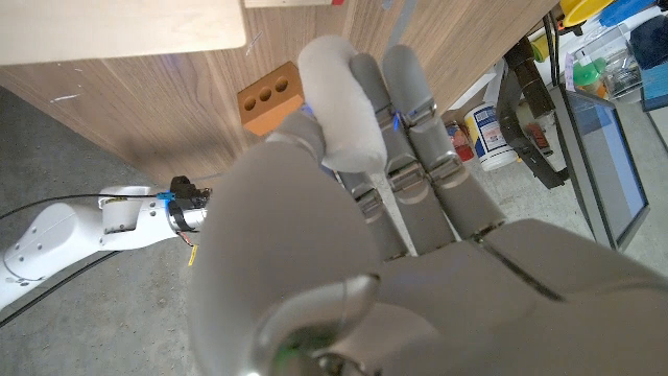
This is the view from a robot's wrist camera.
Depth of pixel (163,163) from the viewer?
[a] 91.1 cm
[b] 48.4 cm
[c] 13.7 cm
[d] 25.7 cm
b
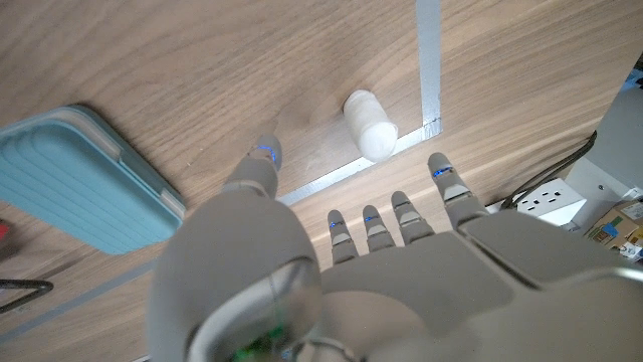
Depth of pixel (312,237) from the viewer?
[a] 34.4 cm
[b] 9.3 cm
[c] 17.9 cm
a
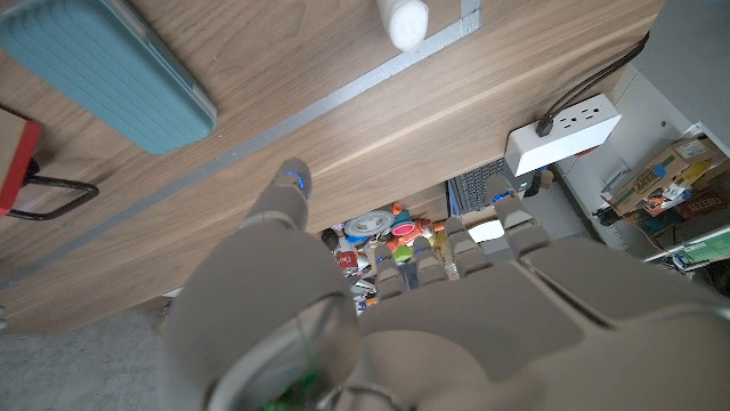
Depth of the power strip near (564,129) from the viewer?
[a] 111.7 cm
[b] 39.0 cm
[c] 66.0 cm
b
